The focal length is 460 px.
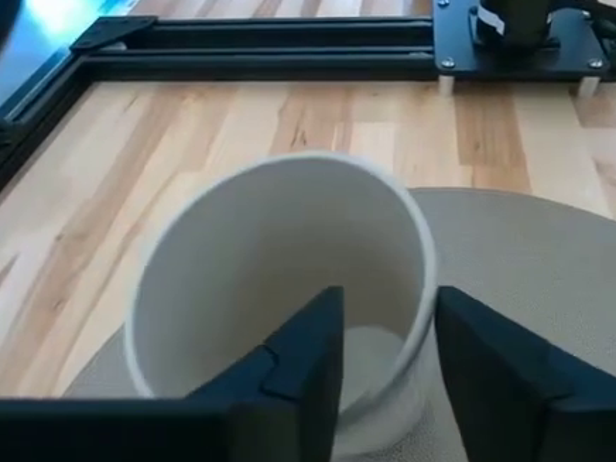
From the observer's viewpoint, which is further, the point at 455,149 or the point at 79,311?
the point at 455,149

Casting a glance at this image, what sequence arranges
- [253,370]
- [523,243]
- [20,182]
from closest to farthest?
[253,370]
[523,243]
[20,182]

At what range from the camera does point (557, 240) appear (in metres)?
0.249

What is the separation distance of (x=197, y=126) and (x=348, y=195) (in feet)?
0.863

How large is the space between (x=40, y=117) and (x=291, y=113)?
19.8 centimetres

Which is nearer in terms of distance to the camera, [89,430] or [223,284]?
[89,430]

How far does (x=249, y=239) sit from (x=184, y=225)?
0.072 feet

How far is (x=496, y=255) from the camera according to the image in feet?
0.816

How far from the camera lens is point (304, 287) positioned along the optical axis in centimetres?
16.7

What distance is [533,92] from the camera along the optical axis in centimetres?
34.3

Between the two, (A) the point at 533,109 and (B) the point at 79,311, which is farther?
(A) the point at 533,109

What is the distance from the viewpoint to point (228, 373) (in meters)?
0.066

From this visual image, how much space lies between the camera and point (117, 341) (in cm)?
24.8

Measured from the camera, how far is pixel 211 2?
505 millimetres

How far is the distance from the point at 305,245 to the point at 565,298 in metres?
0.156

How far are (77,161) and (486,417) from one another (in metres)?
0.356

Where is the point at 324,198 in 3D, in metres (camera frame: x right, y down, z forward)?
(0.005, -0.010, 0.138)

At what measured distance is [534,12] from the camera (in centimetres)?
31.6

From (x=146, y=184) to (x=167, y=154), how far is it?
0.032 meters

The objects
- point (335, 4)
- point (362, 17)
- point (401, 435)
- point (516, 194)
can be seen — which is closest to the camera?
point (401, 435)

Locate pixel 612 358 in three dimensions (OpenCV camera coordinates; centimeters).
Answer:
(14.4, 6.0, 20.2)

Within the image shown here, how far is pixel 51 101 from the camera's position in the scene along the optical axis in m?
0.391

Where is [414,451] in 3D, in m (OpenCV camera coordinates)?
(0.046, 0.094, 0.191)
